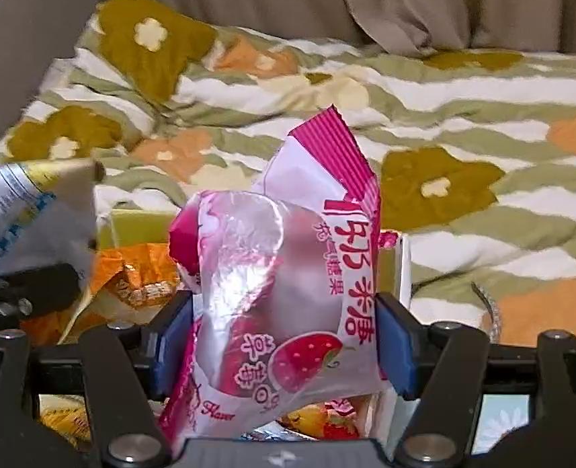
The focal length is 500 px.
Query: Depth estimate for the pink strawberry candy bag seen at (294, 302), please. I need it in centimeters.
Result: The pink strawberry candy bag seen at (294, 302) sits about 11.3 cm away.
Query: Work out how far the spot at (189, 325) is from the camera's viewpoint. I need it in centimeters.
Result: Maybe 11.6 cm.
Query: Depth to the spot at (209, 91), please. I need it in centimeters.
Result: Close to 105.5 cm.
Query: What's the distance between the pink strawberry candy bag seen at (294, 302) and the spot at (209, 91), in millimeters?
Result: I'd say 1011 mm.
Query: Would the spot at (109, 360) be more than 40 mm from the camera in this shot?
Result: yes
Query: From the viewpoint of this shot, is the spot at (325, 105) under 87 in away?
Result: yes
